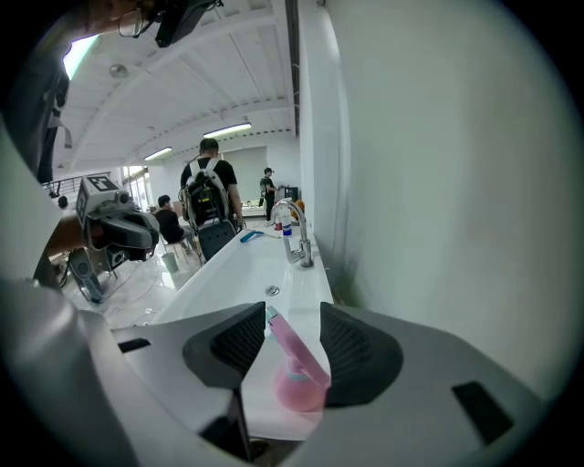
Prompt: Where in the image do you see the chrome faucet, and how far from the camera (in metres)?
Response: (306, 254), 0.53 meters

